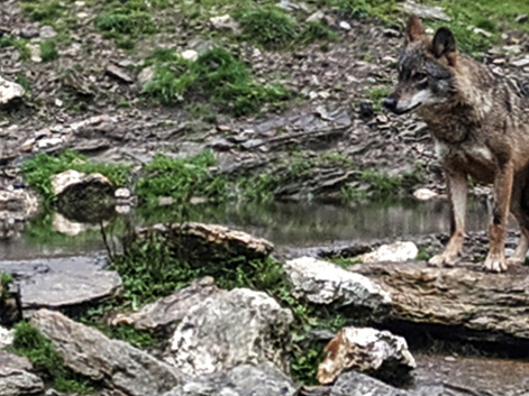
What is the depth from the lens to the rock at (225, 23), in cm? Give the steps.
Edge pixels: (209, 18), (238, 24)
True size across the view: about 40.4 cm
Size in pixels = sqrt((238 - 209)^2 + (24 - 18)^2) = 30 px
Focal length: about 1210 px
Distance from the camera = focal length * true size / size in pixels = 1210 * 40.4 / 30 = 1629.5 cm
